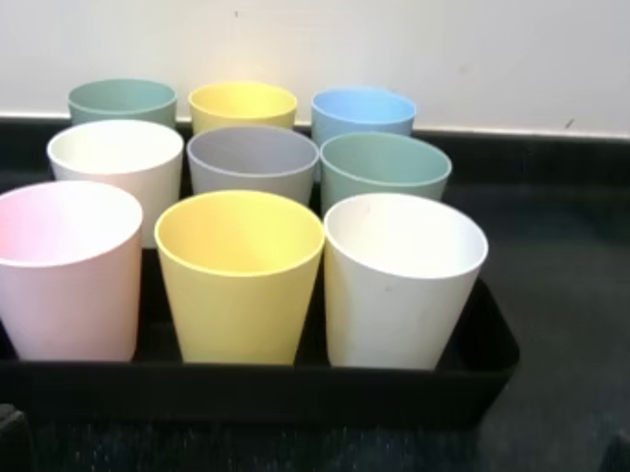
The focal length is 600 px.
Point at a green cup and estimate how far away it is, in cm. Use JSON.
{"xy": [373, 161], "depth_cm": 37.0}
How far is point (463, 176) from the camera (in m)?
0.508
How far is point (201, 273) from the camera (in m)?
0.237
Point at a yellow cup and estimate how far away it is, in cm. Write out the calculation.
Position in the image: (242, 238)
Edges: (236, 363), (240, 191)
Span in pixels = √((240 − 236)² + (363 − 191)²) = 172 px
Physical span ≈ 8.2 cm
Depth = focal length × physical span / span in pixels = 600 × 8.2 / 172 = 28.6 cm
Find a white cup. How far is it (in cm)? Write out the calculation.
Position in the image: (409, 247)
Edges: (406, 196), (406, 367)
Span in pixels = 367 − 196 = 171 px
Physical span ≈ 8.4 cm
Depth = focal length × physical span / span in pixels = 600 × 8.4 / 171 = 29.5 cm
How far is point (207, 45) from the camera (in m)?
0.449
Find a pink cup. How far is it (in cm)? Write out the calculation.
Position in the image: (52, 235)
Edges: (53, 183), (53, 358)
Span in pixels = 358 − 183 = 175 px
Physical span ≈ 8.7 cm
Depth = focal length × physical span / span in pixels = 600 × 8.7 / 175 = 29.8 cm
